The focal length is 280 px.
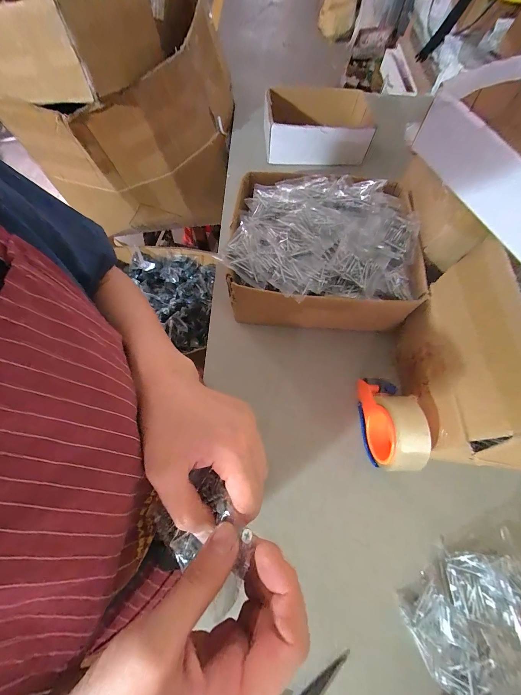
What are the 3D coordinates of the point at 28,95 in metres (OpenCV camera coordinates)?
(-0.454, -0.492, 0.540)

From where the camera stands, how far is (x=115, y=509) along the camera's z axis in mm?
171

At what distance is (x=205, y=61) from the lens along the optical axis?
75.0 centimetres

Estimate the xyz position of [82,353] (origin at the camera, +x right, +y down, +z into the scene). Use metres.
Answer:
(-0.114, 0.004, 0.177)

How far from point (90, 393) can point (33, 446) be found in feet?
0.12

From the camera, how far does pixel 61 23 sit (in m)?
0.45

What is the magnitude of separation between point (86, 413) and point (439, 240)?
51.3 centimetres

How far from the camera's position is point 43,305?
167mm

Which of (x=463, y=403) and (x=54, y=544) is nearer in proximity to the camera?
(x=54, y=544)

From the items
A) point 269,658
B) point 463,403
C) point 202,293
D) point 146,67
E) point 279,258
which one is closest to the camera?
point 269,658

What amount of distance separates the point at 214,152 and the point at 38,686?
3.134ft

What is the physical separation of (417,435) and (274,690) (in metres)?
0.32

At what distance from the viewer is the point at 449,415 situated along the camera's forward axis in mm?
364

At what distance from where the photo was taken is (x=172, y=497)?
0.598 feet

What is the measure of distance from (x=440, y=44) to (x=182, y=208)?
122.1 cm

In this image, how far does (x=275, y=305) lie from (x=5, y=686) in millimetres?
452

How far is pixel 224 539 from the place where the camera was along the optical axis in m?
0.18

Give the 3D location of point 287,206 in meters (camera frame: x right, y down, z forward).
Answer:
(0.044, -0.234, 0.458)

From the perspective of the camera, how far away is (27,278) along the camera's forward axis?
0.541 ft

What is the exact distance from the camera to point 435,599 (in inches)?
13.79

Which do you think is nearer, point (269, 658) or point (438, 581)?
point (269, 658)

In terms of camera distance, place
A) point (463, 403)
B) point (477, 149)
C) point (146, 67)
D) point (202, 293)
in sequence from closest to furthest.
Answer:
point (477, 149)
point (463, 403)
point (146, 67)
point (202, 293)

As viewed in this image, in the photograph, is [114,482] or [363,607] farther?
[363,607]
